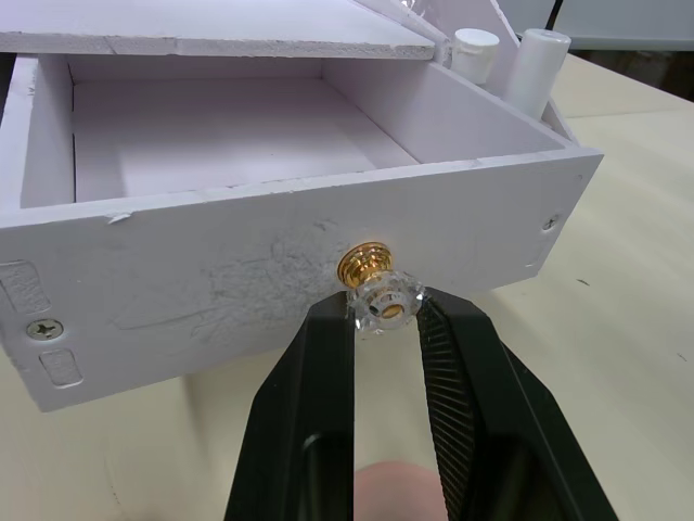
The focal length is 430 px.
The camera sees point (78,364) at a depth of 0.090 metres.
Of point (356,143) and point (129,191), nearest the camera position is point (129,191).
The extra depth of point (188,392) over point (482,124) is 0.024 metres.
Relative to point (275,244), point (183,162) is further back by 0.066 metres.
